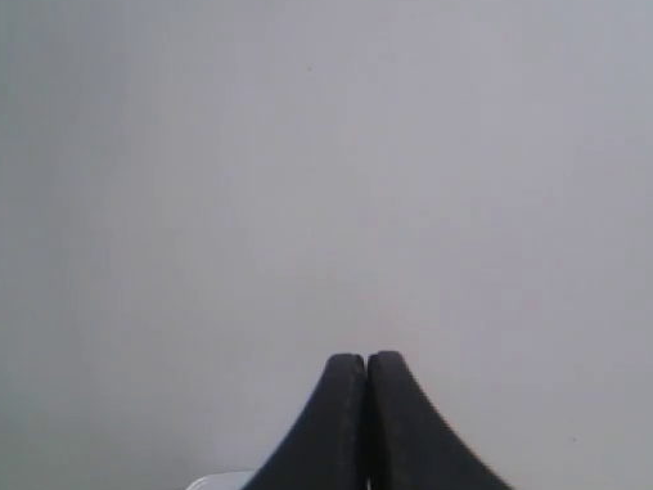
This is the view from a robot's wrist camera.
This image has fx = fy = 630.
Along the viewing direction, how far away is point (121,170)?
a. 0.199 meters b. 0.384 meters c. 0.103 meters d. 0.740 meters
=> d
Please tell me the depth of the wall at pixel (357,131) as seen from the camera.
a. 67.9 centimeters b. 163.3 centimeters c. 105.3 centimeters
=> a
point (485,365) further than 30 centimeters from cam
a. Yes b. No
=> a
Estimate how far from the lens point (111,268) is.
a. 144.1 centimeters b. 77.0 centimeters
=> b
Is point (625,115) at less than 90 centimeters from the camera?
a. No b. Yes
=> b
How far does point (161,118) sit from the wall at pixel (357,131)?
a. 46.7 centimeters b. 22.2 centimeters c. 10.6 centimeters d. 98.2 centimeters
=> b
